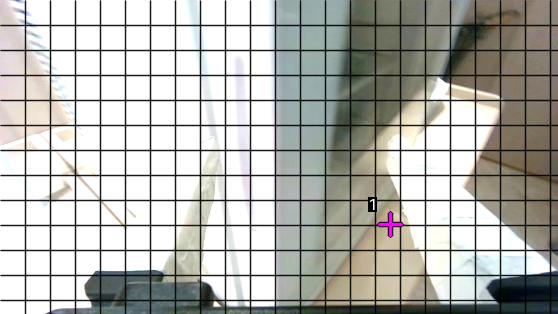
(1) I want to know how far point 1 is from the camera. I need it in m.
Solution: 0.440 meters
